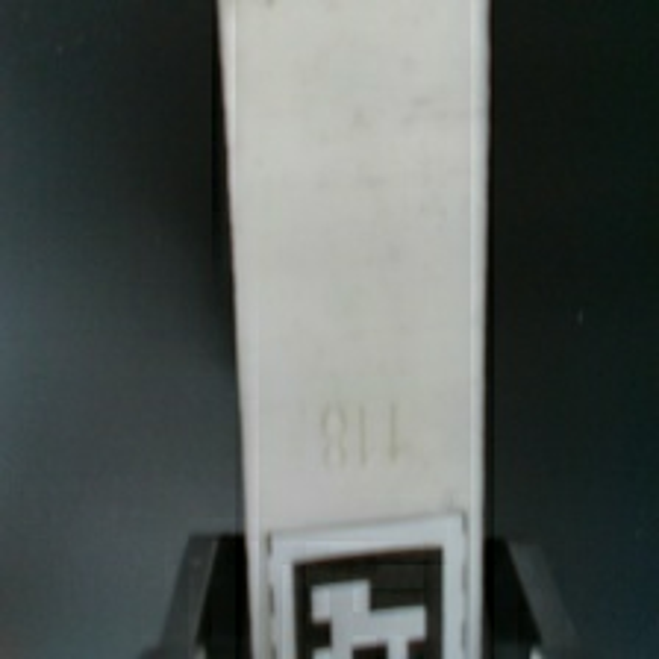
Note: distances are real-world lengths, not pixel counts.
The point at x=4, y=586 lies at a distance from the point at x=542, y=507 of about 0.132 meters.
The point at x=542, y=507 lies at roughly 0.124 meters from the camera.
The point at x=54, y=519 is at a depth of 0.105 meters.
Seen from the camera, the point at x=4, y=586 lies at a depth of 0.105 meters.
